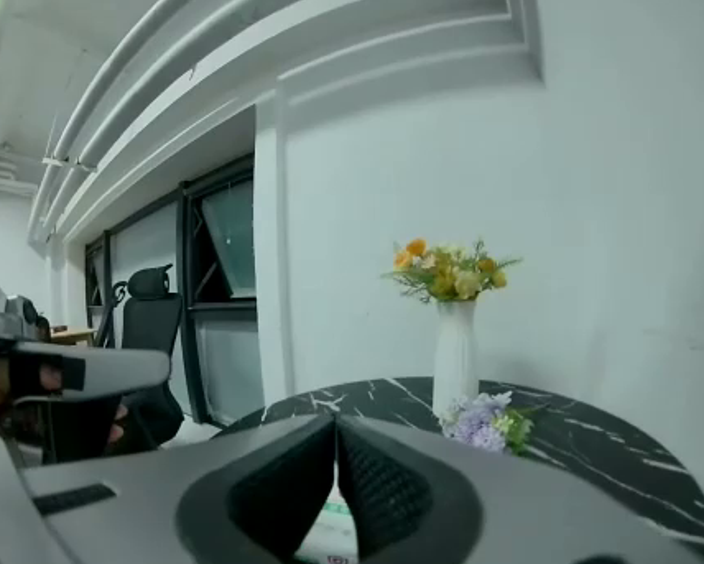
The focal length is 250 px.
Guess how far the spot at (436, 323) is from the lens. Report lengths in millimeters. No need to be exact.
708mm
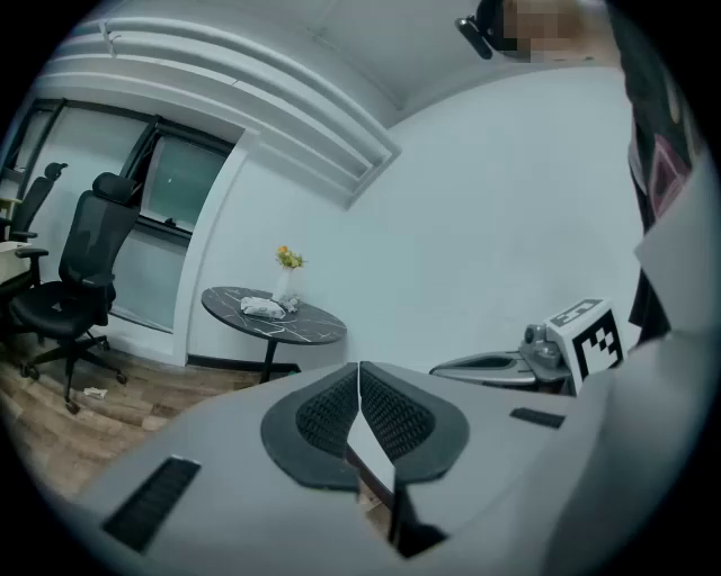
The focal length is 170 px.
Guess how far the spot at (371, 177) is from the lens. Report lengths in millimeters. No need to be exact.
1321mm
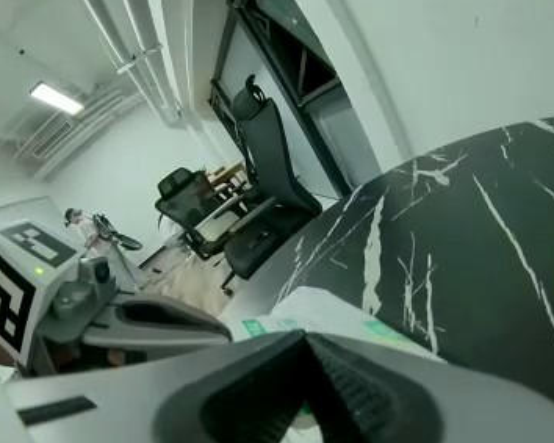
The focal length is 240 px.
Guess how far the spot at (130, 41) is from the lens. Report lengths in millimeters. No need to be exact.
1486mm
